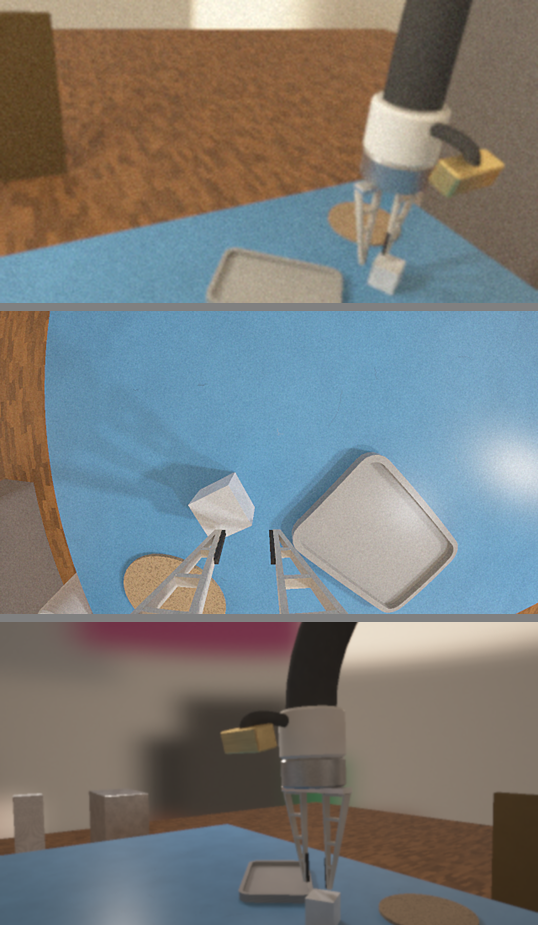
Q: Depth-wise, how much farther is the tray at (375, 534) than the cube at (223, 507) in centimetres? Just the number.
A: 3.3
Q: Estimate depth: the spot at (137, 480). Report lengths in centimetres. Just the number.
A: 18.7
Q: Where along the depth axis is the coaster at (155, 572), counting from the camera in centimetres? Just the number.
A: 20.2
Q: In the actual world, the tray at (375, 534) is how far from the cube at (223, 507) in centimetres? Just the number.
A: 12.0
